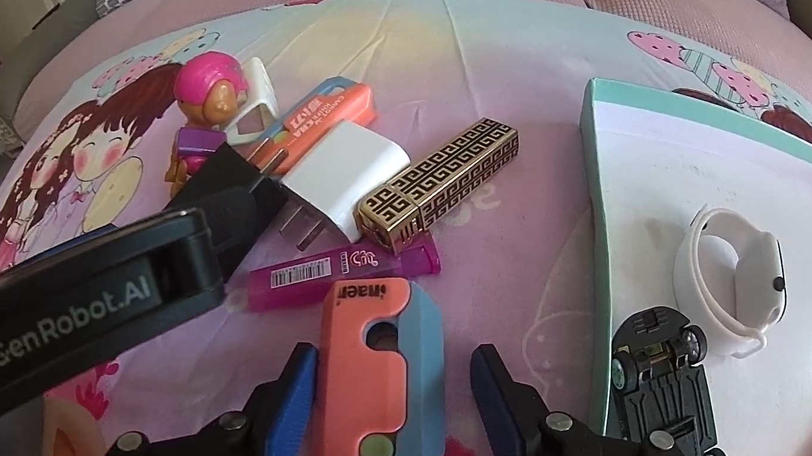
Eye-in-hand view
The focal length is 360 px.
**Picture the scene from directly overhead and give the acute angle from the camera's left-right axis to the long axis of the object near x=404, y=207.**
43 deg

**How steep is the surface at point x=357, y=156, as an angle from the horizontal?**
6 deg

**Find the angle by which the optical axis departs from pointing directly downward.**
33 deg

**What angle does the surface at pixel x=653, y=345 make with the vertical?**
89 deg

